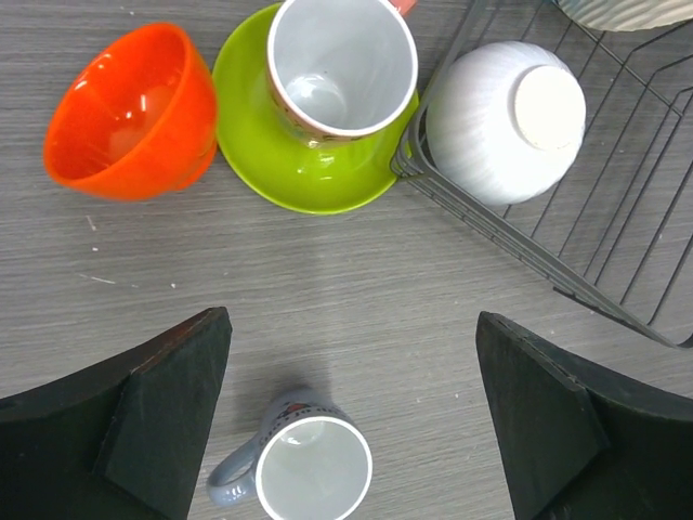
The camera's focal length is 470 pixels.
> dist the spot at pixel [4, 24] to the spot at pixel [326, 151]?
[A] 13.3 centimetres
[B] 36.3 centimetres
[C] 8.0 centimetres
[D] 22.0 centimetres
D
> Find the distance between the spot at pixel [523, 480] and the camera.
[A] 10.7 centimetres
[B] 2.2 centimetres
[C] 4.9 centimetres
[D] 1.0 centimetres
A
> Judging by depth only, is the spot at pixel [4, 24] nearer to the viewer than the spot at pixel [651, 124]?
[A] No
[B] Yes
B
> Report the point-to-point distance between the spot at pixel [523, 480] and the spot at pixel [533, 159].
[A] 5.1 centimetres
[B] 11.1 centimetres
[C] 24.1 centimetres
C
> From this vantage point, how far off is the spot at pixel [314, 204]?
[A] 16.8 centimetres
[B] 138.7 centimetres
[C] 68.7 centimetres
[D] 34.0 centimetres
D
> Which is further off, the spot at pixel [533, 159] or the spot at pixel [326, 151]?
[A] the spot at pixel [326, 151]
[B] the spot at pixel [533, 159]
A
